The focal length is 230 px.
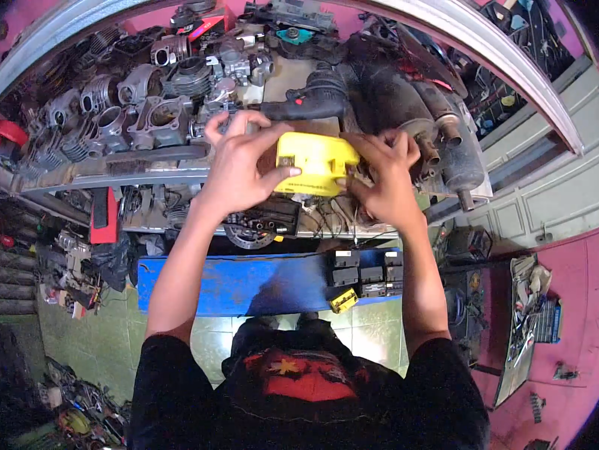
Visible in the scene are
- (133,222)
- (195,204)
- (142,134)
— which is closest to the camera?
(195,204)

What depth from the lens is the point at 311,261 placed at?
3.327 ft

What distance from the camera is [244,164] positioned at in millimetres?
268

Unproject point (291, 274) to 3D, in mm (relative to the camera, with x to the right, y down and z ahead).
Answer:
(-33, 214, 980)

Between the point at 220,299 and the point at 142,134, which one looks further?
the point at 220,299

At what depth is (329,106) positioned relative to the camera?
42.1 centimetres

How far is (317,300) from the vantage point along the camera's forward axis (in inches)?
39.91

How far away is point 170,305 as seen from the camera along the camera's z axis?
28.7 cm

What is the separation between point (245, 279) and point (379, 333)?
3.563ft

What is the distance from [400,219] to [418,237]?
0.143 feet

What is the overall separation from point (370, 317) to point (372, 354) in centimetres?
26.9

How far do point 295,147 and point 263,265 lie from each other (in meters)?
0.721

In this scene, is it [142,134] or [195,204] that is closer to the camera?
[195,204]

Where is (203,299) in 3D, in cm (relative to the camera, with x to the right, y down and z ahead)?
(-42.7, 33.6, 93.4)

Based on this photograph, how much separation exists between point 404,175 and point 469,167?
0.940 feet

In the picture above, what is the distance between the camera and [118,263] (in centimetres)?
102.4

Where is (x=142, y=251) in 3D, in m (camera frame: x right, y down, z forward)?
(-0.925, 0.154, 1.130)

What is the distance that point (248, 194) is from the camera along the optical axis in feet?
0.930

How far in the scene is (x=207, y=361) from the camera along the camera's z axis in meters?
1.222

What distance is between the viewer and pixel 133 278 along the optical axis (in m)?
1.149

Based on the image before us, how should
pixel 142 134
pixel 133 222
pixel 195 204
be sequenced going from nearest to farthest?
pixel 195 204, pixel 142 134, pixel 133 222

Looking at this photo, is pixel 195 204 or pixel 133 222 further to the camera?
pixel 133 222

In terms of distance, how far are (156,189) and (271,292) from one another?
625mm
